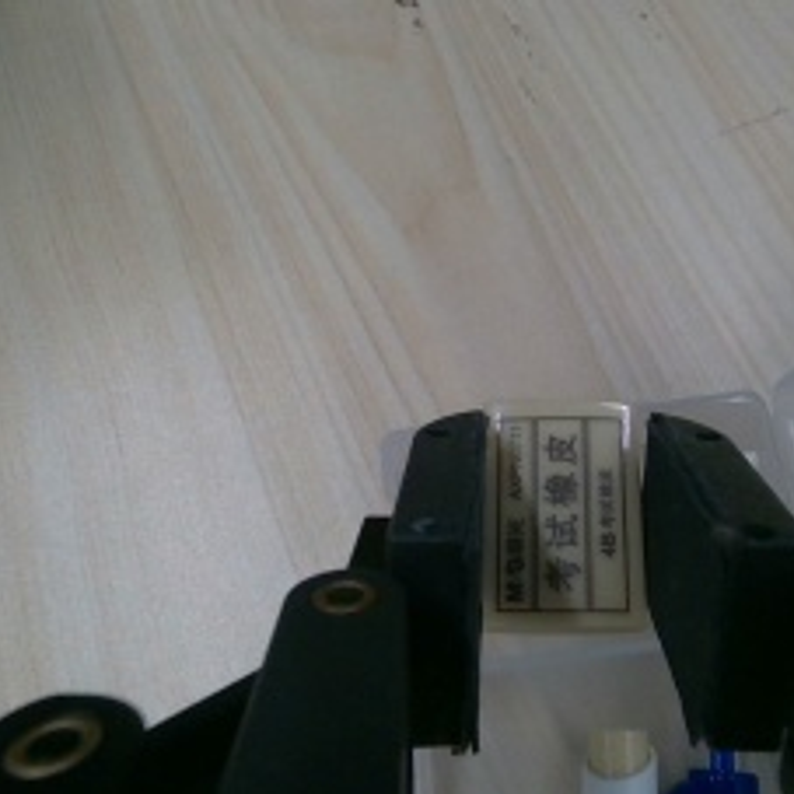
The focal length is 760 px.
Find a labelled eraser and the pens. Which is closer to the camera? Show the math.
Labelled eraser: at (561, 512), depth ≈ 9.7 cm
Pens: at (613, 778), depth ≈ 12.5 cm
Compare the depths: 9.7 < 12.5
Closer to the camera: labelled eraser
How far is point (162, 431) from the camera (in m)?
0.158
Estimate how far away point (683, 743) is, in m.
0.138
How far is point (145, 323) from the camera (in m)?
0.167
